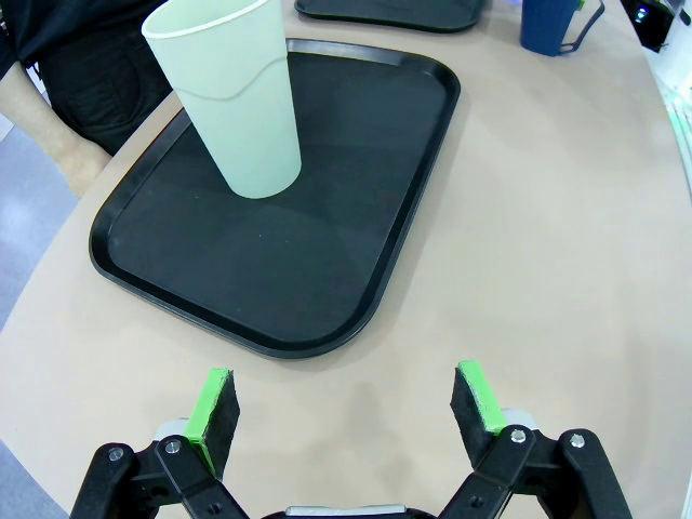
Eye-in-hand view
[INFO] distance from camera to the tall pale mint-green tumbler located at column 233, row 97: 21.8cm.
[INFO] camera range to pixel column 530, row 61: 39.5cm.
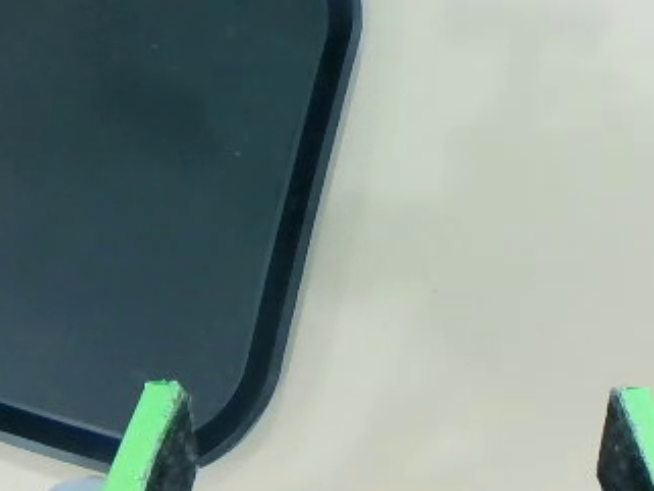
[INFO] distance from camera to the tray located at column 21, row 121: 31.2cm.
[INFO] camera range to pixel column 536, row 271: 33.9cm.
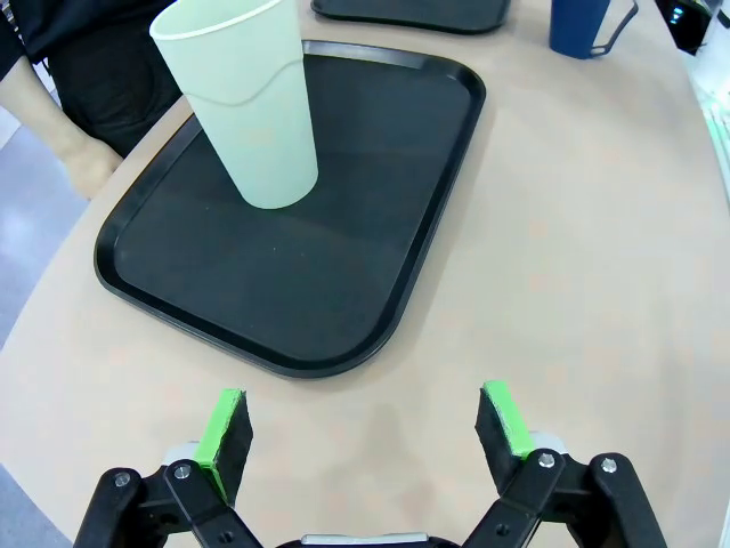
[INFO] distance from camera to the tumbler located at column 246, row 102: 21.8cm.
[INFO] camera range to pixel column 337, row 300: 27.0cm.
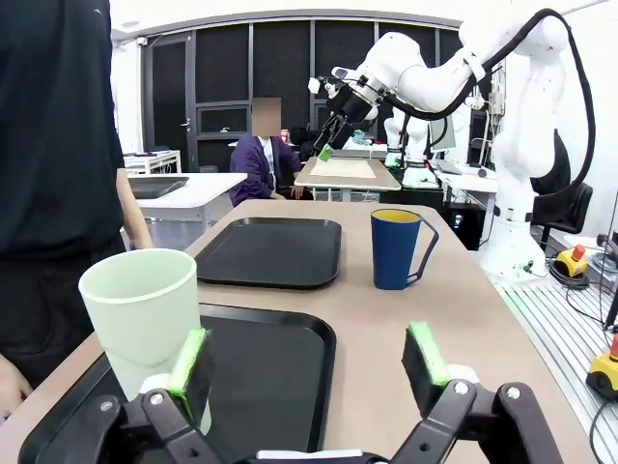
[INFO] distance from camera to pixel column 104, row 339: 20.4cm.
[INFO] camera range to the mug located at column 397, row 249: 51.0cm.
